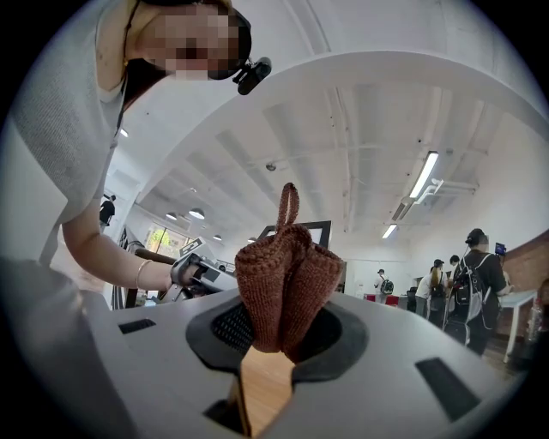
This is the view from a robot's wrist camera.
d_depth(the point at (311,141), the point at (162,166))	0.61 m
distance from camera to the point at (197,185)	4.71 m
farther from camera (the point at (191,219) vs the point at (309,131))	The point at (191,219)
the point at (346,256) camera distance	5.71 m
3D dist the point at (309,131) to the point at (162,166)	2.86 m
